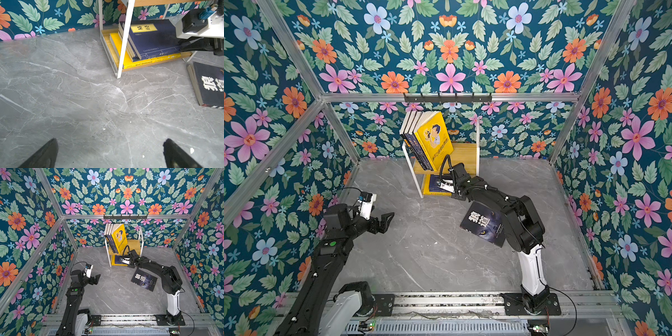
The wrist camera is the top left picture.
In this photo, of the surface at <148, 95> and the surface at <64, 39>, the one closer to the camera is the surface at <148, 95>.
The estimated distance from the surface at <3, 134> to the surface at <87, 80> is twenty-two centimetres.
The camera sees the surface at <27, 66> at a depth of thirty-five centimetres.
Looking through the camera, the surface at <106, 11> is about forty-eight centimetres away.
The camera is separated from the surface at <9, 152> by twenty-three centimetres.
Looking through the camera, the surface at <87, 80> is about thirty-four centimetres away.
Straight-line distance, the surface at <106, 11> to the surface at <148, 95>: thirty-nine centimetres.
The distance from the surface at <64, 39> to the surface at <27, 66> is sixteen centimetres.
